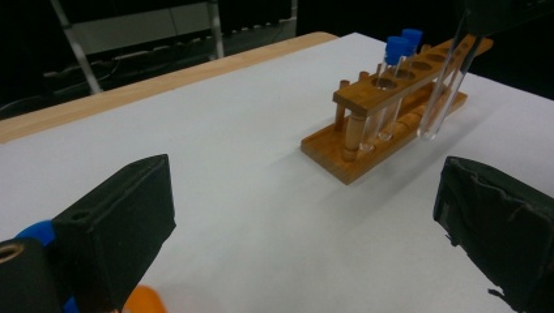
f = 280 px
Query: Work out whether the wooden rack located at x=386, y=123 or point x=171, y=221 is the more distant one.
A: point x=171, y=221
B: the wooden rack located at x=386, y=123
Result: B
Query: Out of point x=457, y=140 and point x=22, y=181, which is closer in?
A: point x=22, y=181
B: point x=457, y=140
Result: A
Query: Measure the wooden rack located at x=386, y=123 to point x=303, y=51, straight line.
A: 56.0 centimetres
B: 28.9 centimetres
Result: B
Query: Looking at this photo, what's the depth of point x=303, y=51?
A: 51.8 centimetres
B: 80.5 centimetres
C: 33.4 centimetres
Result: A
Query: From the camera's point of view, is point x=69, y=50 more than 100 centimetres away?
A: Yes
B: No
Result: A
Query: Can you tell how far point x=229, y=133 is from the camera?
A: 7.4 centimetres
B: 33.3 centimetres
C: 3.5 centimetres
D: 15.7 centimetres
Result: B
